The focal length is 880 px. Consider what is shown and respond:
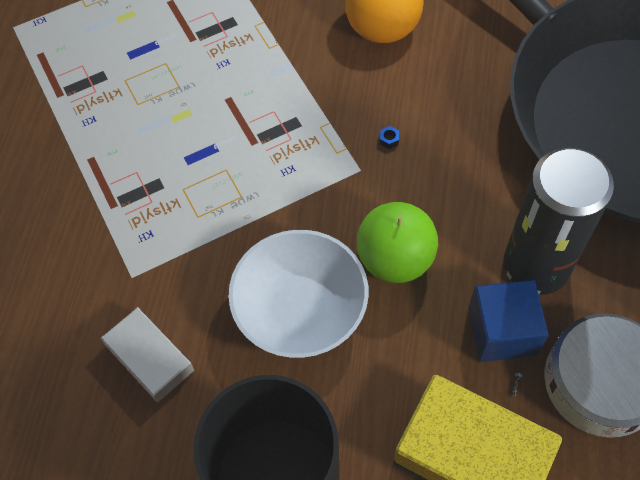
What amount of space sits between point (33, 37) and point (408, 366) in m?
0.47

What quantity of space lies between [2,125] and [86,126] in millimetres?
75

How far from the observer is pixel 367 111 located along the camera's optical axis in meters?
0.77

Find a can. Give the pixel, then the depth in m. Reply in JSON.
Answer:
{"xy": [557, 217], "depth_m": 0.580}

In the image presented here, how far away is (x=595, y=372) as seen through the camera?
0.62 meters

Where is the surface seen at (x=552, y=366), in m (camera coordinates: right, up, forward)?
(0.166, -0.090, 0.628)

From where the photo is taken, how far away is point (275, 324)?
2.226 feet

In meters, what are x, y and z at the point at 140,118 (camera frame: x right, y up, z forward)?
(-0.159, 0.107, 0.777)

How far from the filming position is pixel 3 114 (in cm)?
78.3

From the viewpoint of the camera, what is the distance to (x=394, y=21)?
76.3 centimetres

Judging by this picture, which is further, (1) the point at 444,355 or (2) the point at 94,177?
(2) the point at 94,177

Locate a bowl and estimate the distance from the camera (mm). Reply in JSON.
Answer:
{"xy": [298, 293], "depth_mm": 690}

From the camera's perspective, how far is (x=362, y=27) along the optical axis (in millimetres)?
775

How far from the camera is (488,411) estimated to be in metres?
0.61

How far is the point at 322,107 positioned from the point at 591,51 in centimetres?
24.9

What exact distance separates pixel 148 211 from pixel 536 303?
1.057ft

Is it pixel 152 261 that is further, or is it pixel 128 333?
pixel 152 261

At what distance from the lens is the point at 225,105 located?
0.78 meters

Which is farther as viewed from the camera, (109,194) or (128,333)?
(109,194)
